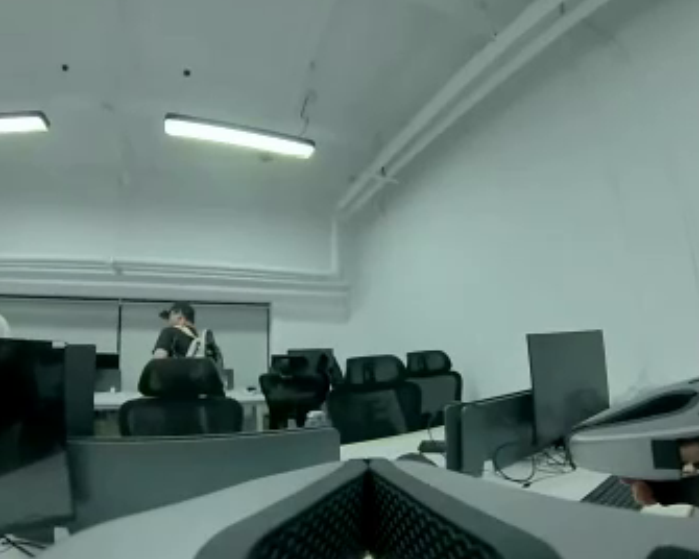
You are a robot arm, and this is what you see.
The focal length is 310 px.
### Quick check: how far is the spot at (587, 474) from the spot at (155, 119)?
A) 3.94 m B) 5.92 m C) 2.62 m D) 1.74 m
A) 3.94 m

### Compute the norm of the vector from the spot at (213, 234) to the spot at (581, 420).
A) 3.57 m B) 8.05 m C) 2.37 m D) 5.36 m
A) 3.57 m

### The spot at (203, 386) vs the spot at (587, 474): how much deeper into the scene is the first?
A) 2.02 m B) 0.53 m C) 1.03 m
B) 0.53 m

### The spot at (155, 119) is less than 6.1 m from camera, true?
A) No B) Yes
B) Yes

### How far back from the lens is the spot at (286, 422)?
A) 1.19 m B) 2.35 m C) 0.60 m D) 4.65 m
B) 2.35 m

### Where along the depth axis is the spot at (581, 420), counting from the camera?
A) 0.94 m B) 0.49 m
A) 0.94 m

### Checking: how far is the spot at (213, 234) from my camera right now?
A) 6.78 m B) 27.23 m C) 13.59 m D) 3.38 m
D) 3.38 m

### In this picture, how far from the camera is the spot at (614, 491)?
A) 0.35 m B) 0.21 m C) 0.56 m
C) 0.56 m

